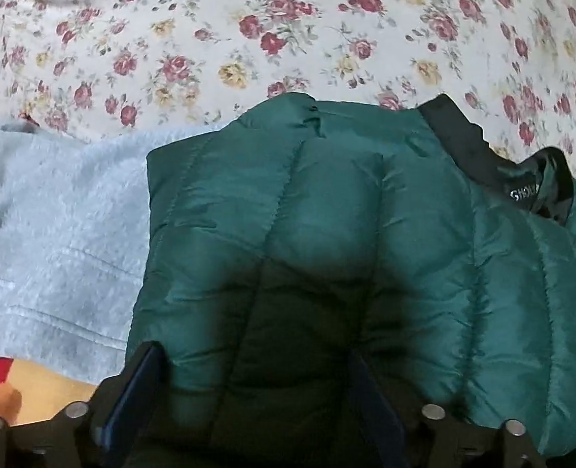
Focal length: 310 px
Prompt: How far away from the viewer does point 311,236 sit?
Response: Approximately 14.0 centimeters.

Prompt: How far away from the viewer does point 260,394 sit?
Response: Approximately 10.4 centimeters.

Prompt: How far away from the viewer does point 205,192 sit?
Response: Approximately 15.1 centimeters.

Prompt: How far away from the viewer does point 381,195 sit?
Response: Approximately 15.8 centimeters.

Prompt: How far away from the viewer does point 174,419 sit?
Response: Approximately 9.8 centimeters.

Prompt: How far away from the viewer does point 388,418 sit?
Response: Approximately 7.4 centimeters.

